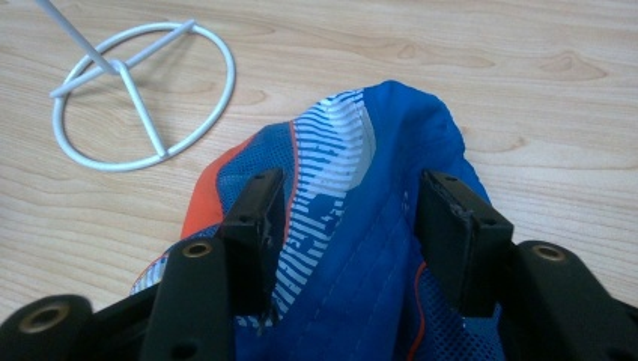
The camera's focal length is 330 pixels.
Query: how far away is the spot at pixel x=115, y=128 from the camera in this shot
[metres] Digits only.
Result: 0.234
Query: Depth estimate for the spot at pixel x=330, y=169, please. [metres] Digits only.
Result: 0.150
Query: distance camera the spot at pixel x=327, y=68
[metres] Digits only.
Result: 0.236
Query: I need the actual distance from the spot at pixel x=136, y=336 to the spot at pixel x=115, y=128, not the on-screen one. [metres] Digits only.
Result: 0.215
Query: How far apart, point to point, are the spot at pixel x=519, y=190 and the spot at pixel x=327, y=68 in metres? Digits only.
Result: 0.148
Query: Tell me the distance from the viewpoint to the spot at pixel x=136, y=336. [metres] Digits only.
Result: 0.062
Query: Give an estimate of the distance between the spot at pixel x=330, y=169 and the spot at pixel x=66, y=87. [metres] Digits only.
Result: 0.219
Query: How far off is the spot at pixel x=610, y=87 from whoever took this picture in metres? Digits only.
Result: 0.206
